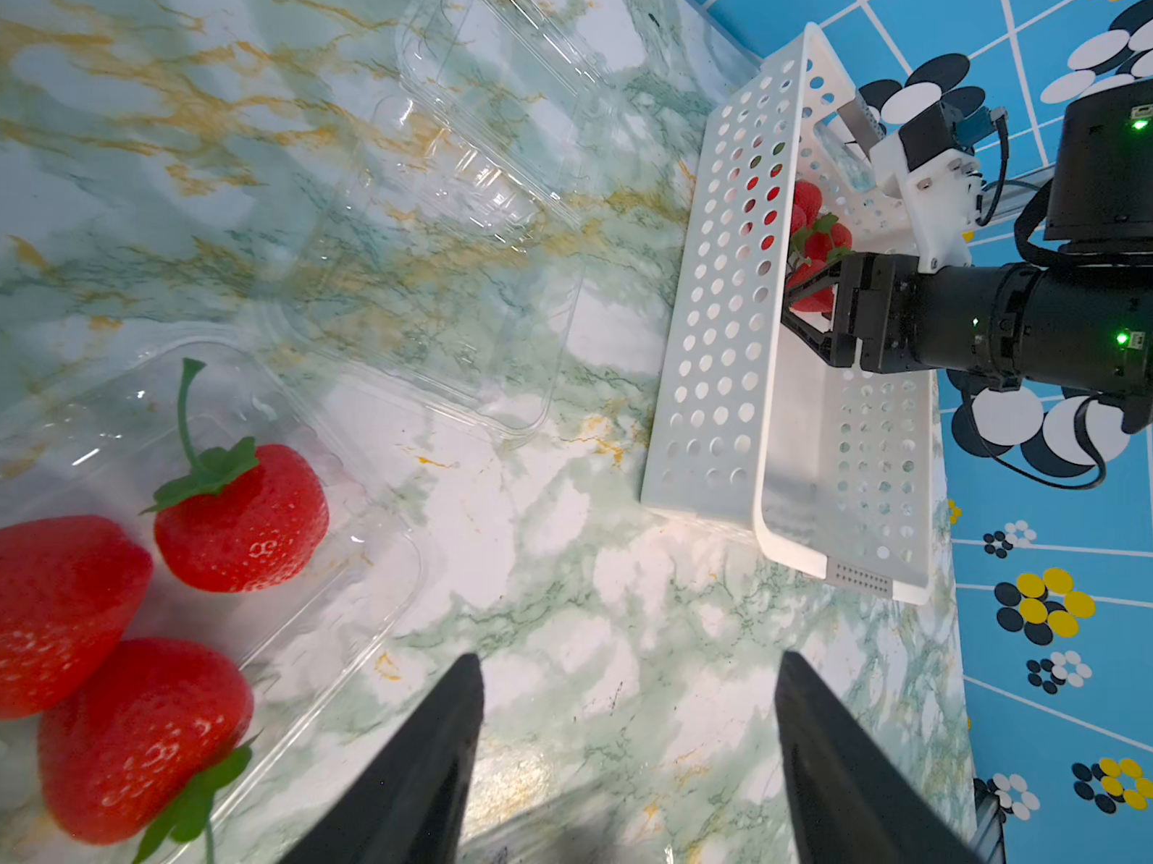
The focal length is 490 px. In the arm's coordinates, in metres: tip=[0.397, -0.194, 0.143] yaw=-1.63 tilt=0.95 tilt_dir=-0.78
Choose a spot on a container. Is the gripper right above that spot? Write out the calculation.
Container: pixel (83, 458)
Going straight down, the gripper lands at: (396, 594)
Gap right in the picture: about -0.088 m
Gap up in the picture: about 0.044 m
Picture right, in the arm's axes = (cos(yaw), sin(yaw)) = (cos(-1.63), sin(-1.63)) = (-0.059, -0.998)
Picture up, in the arm's axes = (-sin(yaw), cos(yaw)) = (0.998, -0.059)
Move = gap right * picture right + gap up * picture up = -0.088 * (-0.059, -0.998) + 0.044 * (0.998, -0.059) = (0.049, 0.085) m
Goal = tip + move = (0.397, -0.194) + (0.049, 0.085) = (0.446, -0.109) m
Distance to move = sqrt(0.049^2 + 0.085^2) = 0.098 m
Lined up (within 0.02 m)? 0.098 >= 0.02, so no
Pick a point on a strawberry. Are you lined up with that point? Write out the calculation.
Strawberry: pixel (242, 515)
Going straight down, the gripper lands at: (396, 594)
Gap right in the picture: about -0.053 m
Gap up in the picture: about 0.029 m
Picture right, in the arm's axes = (cos(yaw), sin(yaw)) = (cos(-1.63), sin(-1.63)) = (-0.059, -0.998)
Picture up, in the arm's axes = (-sin(yaw), cos(yaw)) = (0.998, -0.059)
Move = gap right * picture right + gap up * picture up = -0.053 * (-0.059, -0.998) + 0.029 * (0.998, -0.059) = (0.032, 0.051) m
Goal = tip + move = (0.397, -0.194) + (0.032, 0.051) = (0.429, -0.143) m
Distance to move = sqrt(0.032^2 + 0.051^2) = 0.060 m
Lined up (within 0.02 m)? 0.060 >= 0.02, so no
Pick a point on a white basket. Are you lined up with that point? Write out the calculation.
White basket: pixel (802, 467)
Going straight down, the gripper lands at: (396, 594)
Gap right in the picture: about 0.298 m
Gap up in the picture: about 0.058 m
Picture right, in the arm's axes = (cos(yaw), sin(yaw)) = (cos(-1.63), sin(-1.63)) = (-0.059, -0.998)
Picture up, in the arm's axes = (-sin(yaw), cos(yaw)) = (0.998, -0.059)
Move = gap right * picture right + gap up * picture up = 0.298 * (-0.059, -0.998) + 0.058 * (0.998, -0.059) = (0.040, -0.301) m
Goal = tip + move = (0.397, -0.194) + (0.040, -0.301) = (0.437, -0.495) m
Distance to move = sqrt(0.040^2 + (-0.301)^2) = 0.304 m
Lined up (within 0.02 m)? 0.304 >= 0.02, so no
